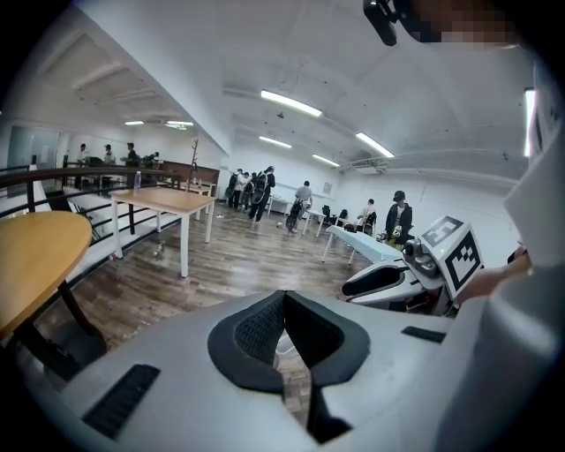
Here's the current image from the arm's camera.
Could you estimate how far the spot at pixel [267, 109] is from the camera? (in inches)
About 127.8 in.
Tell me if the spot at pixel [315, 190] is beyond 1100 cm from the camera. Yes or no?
No.
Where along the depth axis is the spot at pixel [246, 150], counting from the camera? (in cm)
About 523.3 cm.
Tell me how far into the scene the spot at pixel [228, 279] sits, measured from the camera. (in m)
About 1.408 m.
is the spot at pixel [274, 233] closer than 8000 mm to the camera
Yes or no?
Yes.
